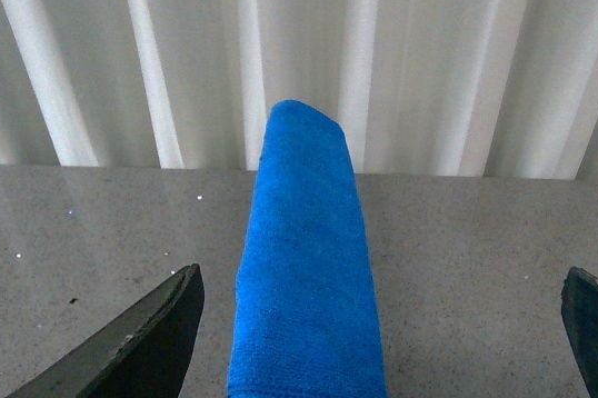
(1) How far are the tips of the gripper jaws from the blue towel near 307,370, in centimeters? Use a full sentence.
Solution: The gap from the gripper tips to the blue towel near 307,370 is around 17.0 centimeters.
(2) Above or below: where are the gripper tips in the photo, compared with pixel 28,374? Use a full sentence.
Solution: The gripper tips appear above pixel 28,374 in the photo.
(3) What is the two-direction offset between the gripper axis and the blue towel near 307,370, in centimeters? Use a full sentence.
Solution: Aligning the claw with the blue towel near 307,370 in the tool frame takes 2.6 centimeters to the left and 14.3 centimeters down.
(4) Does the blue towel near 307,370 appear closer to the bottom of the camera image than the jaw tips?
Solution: Yes.
